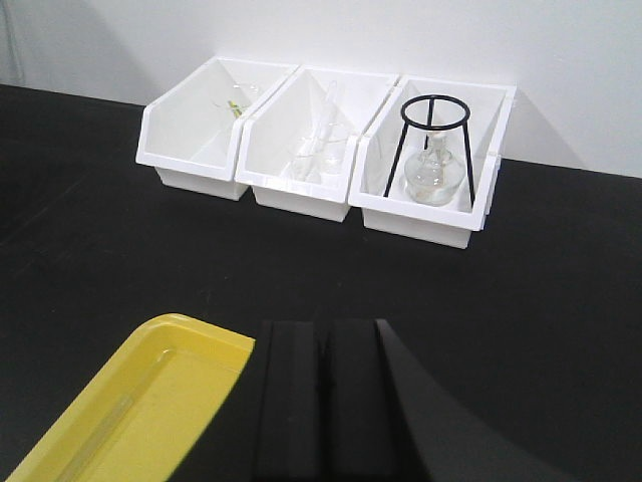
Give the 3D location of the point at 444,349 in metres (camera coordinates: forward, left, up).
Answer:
(0.497, -0.124, -0.123)

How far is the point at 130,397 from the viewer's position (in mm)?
476

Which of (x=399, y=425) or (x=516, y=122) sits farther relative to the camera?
(x=516, y=122)

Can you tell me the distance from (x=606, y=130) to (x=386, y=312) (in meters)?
0.394

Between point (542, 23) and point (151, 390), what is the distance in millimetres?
604

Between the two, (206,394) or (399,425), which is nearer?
(399,425)

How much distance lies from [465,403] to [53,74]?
97.7 centimetres

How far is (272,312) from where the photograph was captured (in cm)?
54.7

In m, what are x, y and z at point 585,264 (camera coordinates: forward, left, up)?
(0.569, -0.300, -0.043)

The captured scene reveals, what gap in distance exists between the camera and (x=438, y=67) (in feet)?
2.263

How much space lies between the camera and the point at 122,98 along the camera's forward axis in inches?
38.10

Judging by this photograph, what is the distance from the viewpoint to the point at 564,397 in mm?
452

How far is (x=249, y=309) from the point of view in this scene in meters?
0.553

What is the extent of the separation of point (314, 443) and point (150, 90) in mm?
950

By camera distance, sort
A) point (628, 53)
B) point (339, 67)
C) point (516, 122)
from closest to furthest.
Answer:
point (628, 53), point (516, 122), point (339, 67)

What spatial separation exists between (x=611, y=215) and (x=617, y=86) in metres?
0.159

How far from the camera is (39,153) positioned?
85.0cm

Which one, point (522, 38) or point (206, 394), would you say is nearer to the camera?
point (206, 394)

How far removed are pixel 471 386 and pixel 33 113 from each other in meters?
0.930

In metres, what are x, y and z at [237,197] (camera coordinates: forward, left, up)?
(0.702, 0.118, 0.041)

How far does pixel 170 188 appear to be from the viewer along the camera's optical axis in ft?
2.433

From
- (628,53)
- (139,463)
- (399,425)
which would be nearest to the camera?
(399,425)

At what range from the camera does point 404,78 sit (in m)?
0.705
